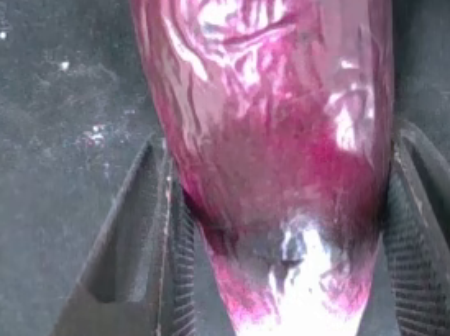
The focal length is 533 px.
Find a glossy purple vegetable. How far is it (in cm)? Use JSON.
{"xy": [263, 40], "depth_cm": 7.8}
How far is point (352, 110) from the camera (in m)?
0.087
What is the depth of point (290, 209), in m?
0.094
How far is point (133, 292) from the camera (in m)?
0.085
